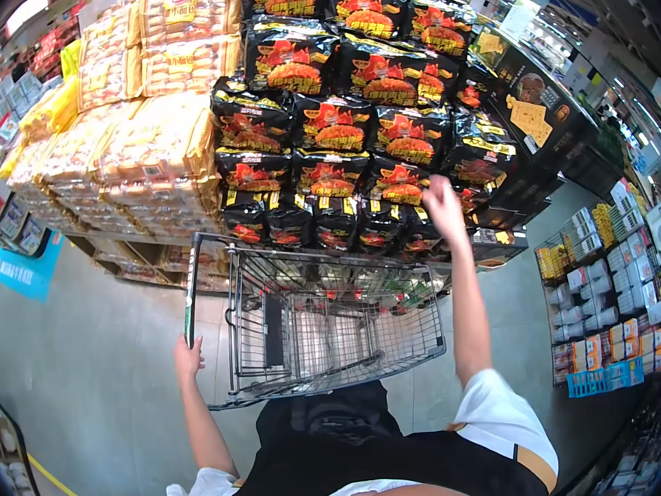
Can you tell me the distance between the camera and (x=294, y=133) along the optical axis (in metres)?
0.587

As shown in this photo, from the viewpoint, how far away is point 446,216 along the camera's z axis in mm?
488

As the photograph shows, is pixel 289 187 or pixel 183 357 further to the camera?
pixel 289 187

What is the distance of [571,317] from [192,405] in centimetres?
275.8

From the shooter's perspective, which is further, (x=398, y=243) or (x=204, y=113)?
(x=398, y=243)

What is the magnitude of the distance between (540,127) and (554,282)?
2151 mm

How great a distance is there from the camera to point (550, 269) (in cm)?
189.4

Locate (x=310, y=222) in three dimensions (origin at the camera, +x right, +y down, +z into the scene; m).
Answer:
(-0.057, -0.071, 0.740)

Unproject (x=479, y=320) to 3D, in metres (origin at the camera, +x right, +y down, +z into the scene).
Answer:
(0.263, 0.129, 0.400)

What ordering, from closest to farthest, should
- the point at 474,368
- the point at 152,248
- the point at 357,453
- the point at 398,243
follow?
the point at 357,453 < the point at 474,368 < the point at 398,243 < the point at 152,248

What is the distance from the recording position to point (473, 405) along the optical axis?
292 millimetres

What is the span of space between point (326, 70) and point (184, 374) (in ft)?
2.443

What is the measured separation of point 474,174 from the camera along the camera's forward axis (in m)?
0.611

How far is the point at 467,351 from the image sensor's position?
0.393 m

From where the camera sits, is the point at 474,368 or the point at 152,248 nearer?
the point at 474,368

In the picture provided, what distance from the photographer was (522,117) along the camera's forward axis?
0.534 m

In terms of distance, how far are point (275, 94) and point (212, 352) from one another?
4.546 feet

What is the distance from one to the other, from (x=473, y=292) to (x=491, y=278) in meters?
1.873

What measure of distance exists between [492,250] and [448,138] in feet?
1.832

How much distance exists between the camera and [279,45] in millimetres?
411

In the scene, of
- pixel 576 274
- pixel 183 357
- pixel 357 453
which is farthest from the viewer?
pixel 576 274

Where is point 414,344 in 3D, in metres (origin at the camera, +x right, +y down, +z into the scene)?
(0.354, 0.407, 1.022)

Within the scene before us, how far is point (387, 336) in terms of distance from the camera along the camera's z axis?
3.851 feet
